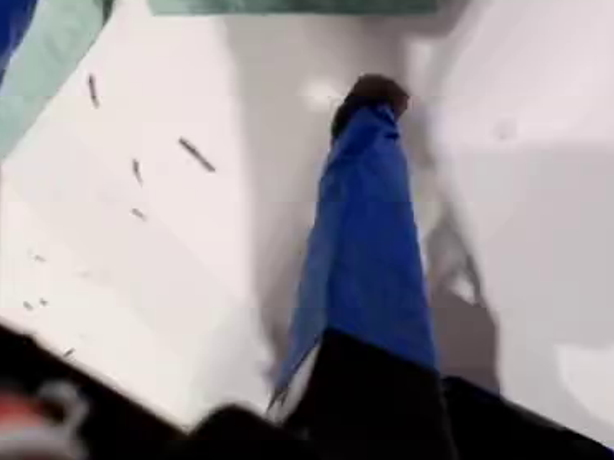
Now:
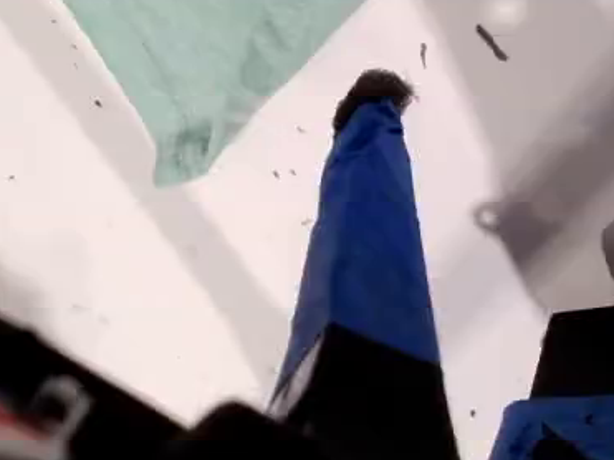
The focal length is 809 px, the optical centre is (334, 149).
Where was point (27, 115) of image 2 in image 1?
out of view
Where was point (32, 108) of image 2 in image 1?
out of view
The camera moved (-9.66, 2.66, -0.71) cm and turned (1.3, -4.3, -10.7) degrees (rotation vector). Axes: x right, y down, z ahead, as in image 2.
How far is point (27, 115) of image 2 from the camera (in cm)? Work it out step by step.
Same point in image 1: out of view, so can't triangulate
Depth ≈ 36.8 cm
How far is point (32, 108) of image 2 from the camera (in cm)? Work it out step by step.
Same point in image 1: out of view, so can't triangulate
Depth ≈ 36.5 cm
